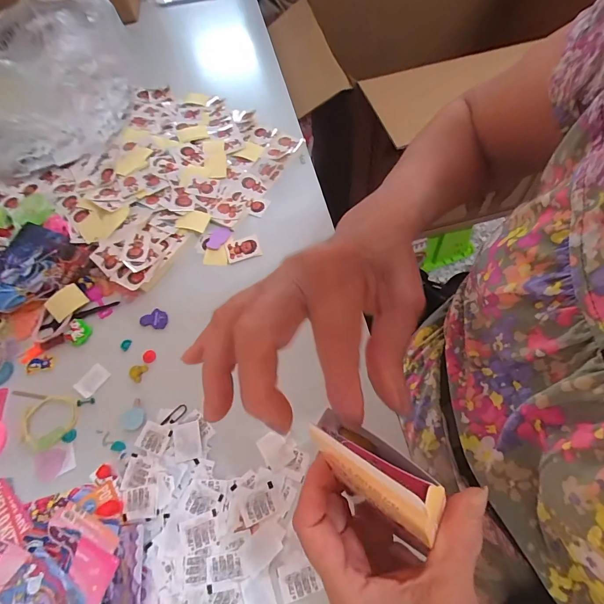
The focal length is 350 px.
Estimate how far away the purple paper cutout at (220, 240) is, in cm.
43.1
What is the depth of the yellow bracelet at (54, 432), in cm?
33.8
